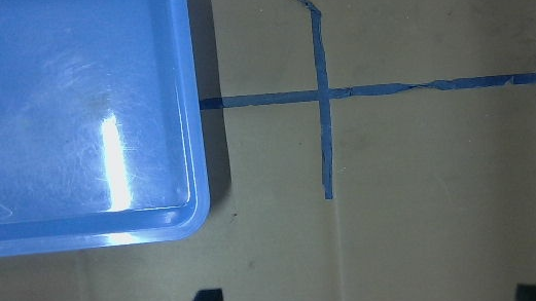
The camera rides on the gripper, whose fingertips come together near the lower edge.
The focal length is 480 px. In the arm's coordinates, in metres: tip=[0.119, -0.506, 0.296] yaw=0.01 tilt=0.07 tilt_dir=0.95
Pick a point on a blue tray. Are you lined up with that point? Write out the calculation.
Blue tray: pixel (104, 161)
Where the gripper would land: (335, 171)
Gap right in the image ≈ -0.217 m
Gap up in the image ≈ 0.016 m
Image right, in the arm's axes = (cos(yaw), sin(yaw)) = (cos(0.01), sin(0.01)) = (1.000, 0.010)
Image up, in the arm's axes = (-sin(yaw), cos(yaw)) = (-0.010, 1.000)
Move = gap right × image right + gap up × image up = -0.217 × (1.000, 0.010) + 0.016 × (-0.010, 1.000) = (-0.217, 0.014) m
New position = tip + move = (0.119, -0.506) + (-0.217, 0.014) = (-0.098, -0.492) m
Distance to move = √((-0.217)² + 0.014²) = 0.217 m
Lined up (within 0.02 m)? 0.217 ≥ 0.02, so no
